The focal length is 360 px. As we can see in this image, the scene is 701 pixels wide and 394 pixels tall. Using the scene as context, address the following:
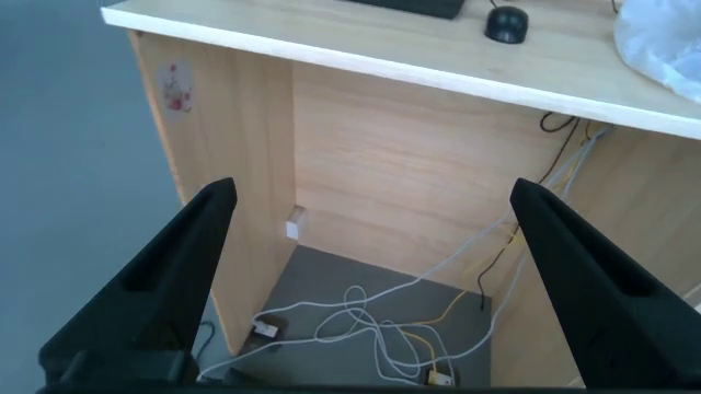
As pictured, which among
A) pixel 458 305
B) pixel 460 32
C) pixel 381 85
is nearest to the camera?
pixel 460 32

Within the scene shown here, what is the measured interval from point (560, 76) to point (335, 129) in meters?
0.691

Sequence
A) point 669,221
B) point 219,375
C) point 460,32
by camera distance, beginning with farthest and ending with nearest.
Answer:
1. point 219,375
2. point 669,221
3. point 460,32

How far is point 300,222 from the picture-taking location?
122.6cm

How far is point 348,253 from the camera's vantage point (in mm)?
1345

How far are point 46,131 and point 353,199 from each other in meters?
1.560

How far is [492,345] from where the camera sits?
3.743ft

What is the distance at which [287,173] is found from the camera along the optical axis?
107.8 centimetres

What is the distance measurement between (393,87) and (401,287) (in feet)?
2.345

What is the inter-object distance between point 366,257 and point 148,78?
995 millimetres

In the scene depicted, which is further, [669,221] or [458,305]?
[458,305]

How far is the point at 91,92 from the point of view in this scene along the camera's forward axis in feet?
6.057

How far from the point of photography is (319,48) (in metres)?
0.355

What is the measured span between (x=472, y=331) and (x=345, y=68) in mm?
1080

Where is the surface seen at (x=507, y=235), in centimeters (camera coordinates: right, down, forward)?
(47.4, 10.5, 107.7)

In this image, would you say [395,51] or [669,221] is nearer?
[395,51]

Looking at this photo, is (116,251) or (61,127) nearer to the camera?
(116,251)

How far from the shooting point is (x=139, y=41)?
0.440 metres

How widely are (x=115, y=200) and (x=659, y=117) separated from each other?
1695 mm

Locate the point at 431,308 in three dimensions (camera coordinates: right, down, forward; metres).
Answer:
(0.280, 0.370, 1.237)

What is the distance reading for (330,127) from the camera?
100.0 cm

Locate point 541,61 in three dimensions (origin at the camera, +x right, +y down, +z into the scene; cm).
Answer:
(21.1, -15.3, 39.2)

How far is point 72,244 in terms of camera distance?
136.0 centimetres
